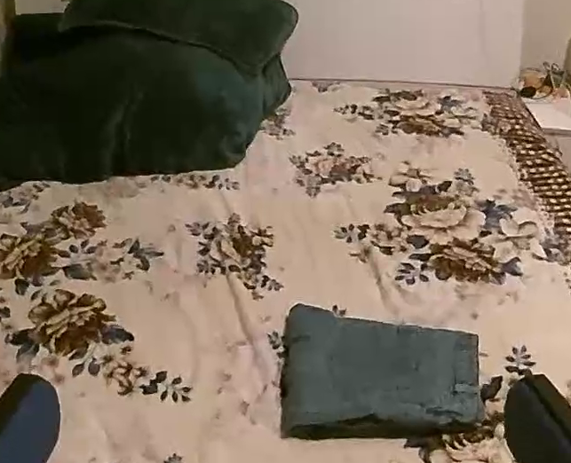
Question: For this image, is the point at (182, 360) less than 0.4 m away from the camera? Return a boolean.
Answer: false

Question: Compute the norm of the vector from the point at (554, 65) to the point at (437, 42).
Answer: about 0.52 m

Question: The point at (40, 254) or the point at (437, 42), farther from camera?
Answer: the point at (437, 42)

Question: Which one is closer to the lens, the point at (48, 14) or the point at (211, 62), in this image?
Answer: the point at (211, 62)

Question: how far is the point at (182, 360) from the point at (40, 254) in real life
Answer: about 0.43 m

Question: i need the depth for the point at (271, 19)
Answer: about 1.54 m

